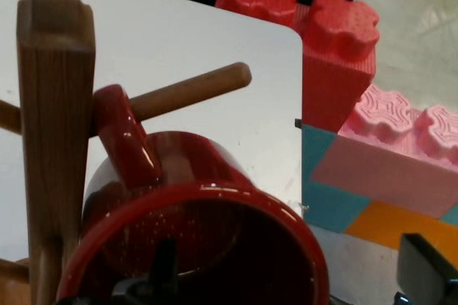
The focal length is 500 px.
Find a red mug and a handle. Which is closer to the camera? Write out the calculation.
Red mug: at (252, 264), depth ≈ 24.6 cm
Handle: at (122, 135), depth ≈ 17.3 cm
Depths: 17.3 < 24.6
Answer: handle
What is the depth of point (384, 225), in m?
1.164
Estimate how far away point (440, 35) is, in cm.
195.7
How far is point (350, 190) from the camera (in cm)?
108.9
